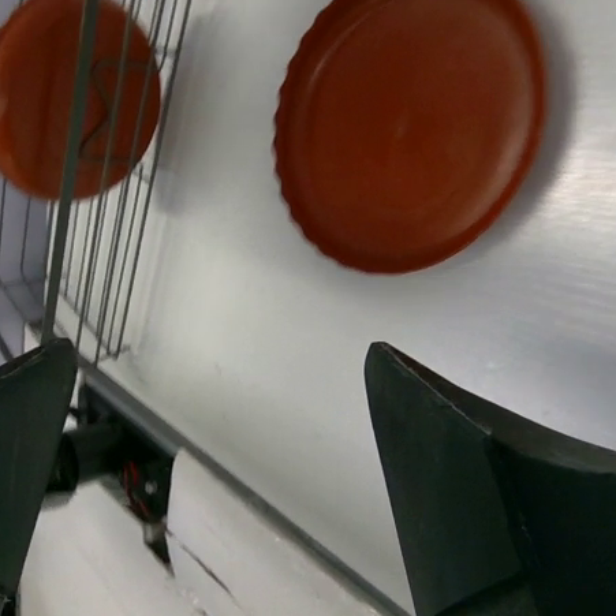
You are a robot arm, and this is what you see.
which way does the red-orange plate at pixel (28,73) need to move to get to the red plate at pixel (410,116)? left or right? right
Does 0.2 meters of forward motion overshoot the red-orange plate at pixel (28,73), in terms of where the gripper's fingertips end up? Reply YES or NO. NO
